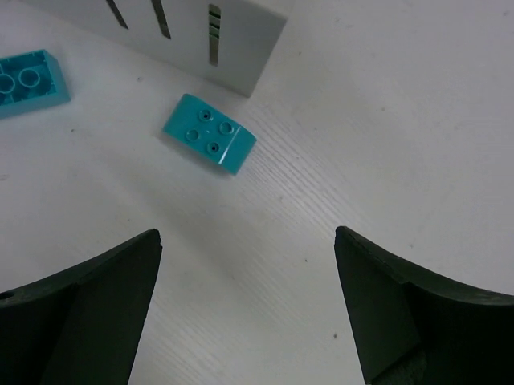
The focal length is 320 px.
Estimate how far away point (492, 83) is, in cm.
29.2
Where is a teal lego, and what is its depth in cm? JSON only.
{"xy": [210, 133], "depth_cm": 21.5}
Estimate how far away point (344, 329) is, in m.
0.276
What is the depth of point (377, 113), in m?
0.275
